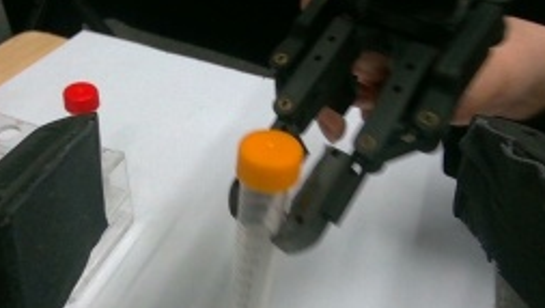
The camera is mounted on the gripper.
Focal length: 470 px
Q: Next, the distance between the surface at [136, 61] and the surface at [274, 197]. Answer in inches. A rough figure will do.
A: Best guess: 17 inches.
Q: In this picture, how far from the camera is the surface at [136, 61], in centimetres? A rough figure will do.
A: 53 centimetres, roughly.
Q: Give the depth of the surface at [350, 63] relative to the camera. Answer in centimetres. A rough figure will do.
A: It's about 21 centimetres away.
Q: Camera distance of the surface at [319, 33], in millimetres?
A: 206 millimetres.
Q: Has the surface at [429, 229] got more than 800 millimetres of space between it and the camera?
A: No
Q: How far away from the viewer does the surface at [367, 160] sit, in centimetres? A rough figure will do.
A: About 17 centimetres.
